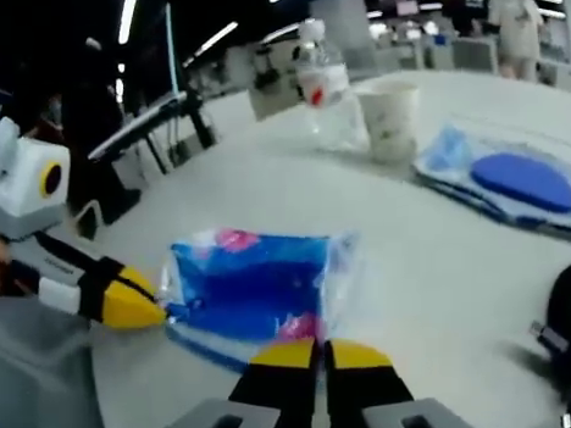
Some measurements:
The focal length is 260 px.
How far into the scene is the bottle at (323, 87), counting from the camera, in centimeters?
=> In camera coordinates, the bottle at (323, 87) has a depth of 29cm.
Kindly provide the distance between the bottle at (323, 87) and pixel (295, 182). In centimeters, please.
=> The 3D distance between the bottle at (323, 87) and pixel (295, 182) comes to 12cm.
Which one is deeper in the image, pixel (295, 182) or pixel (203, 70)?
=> Seen from the camera, of pixel (203, 70) and pixel (295, 182) the further one is pixel (203, 70).
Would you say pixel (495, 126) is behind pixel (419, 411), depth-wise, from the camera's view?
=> Yes
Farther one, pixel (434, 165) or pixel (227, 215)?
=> Comparing pixel (434, 165) with pixel (227, 215), the object at greater depth is pixel (227, 215).
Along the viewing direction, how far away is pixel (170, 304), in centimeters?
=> From the look of it, pixel (170, 304) is 17cm from the camera.
